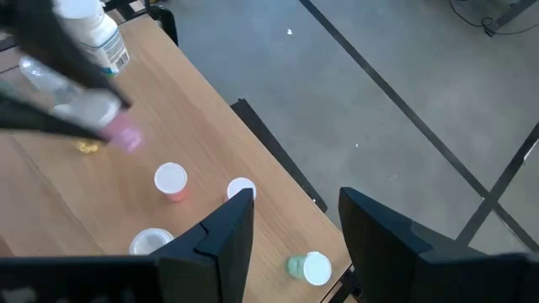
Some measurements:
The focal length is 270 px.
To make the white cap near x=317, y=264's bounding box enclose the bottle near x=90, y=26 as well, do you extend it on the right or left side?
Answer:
left
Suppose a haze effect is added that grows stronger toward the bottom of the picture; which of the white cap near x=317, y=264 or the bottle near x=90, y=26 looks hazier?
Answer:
the white cap
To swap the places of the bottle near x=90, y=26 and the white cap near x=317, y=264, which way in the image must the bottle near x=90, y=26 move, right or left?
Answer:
right
